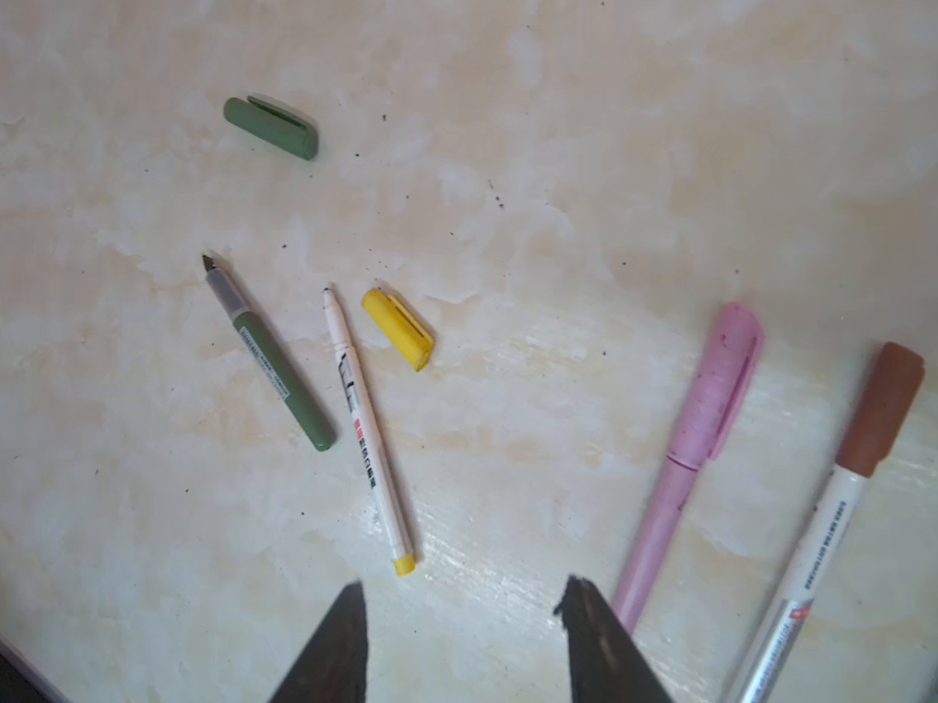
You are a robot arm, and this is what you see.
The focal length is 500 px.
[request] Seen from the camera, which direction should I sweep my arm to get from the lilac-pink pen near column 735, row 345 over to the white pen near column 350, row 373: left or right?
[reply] left
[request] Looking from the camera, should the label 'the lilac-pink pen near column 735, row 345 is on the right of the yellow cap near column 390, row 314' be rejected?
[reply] no
